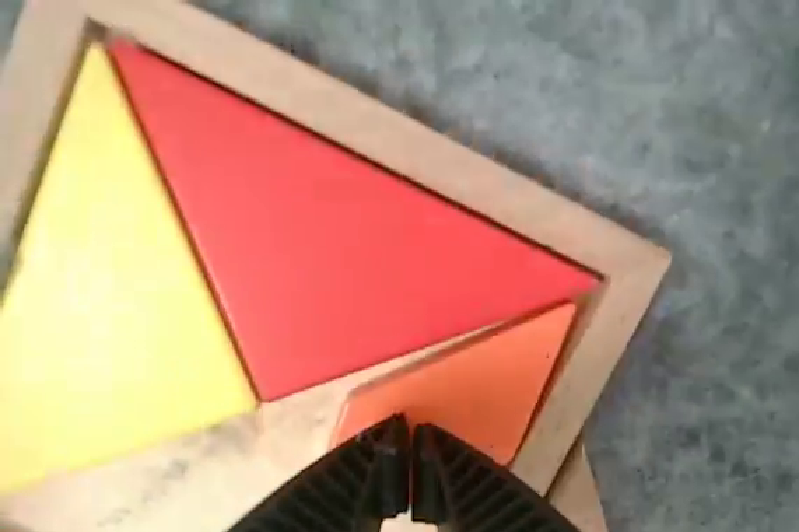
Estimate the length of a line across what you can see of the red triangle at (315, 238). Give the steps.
Actual size ≈ 4.5 cm
Edges: (249, 373), (356, 157)
Size in pixels = √((356 - 249)² + (373 - 157)²) = 241 px
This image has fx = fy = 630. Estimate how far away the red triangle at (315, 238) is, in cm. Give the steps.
Depth = focal length × actual size / size in pixels = 630 × 4.5 / 241 = 11.8 cm
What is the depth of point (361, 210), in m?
0.115
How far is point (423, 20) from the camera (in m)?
0.118
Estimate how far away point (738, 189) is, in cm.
12.8
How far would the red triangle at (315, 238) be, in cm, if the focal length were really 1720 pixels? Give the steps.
Depth = focal length × actual size / size in pixels = 1720 × 4.5 / 241 = 32.1 cm
